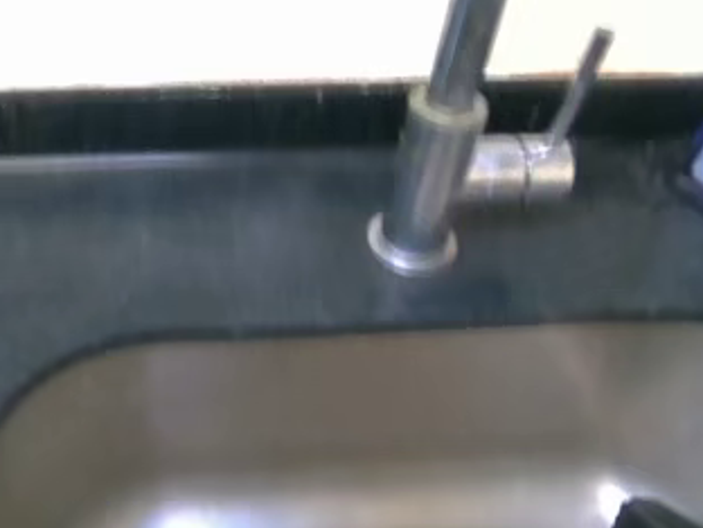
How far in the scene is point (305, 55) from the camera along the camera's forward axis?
430 millimetres

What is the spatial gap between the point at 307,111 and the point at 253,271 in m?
0.109

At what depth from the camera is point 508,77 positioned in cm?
45.6

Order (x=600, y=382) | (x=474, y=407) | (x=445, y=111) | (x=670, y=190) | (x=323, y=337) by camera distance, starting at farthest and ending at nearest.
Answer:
(x=670, y=190), (x=600, y=382), (x=474, y=407), (x=323, y=337), (x=445, y=111)

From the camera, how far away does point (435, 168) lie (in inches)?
14.38

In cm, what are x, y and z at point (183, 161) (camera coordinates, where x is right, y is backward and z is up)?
(-10.3, -44.3, 6.3)

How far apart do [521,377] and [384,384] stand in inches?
3.02

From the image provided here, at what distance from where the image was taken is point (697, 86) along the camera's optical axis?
48.1cm

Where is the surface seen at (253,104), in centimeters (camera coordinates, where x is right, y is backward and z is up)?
(-5.8, -43.0, 9.3)

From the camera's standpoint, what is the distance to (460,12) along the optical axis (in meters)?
0.319

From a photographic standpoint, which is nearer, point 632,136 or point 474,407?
point 474,407

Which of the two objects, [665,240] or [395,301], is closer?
[395,301]

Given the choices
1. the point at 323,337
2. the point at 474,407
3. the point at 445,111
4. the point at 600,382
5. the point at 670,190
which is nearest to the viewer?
the point at 445,111

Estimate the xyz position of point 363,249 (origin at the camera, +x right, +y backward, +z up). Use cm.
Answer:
(0.5, -41.4, 0.8)

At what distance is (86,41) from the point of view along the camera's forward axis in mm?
396

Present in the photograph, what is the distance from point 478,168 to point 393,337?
0.313 feet

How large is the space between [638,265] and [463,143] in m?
0.142

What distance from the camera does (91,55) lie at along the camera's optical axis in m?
0.402

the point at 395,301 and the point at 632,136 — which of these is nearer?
the point at 395,301

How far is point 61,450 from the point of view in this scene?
1.116 feet

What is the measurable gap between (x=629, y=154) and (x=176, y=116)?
0.942ft

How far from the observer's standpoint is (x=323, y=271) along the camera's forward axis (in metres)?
0.400

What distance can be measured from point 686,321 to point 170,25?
32.1 centimetres
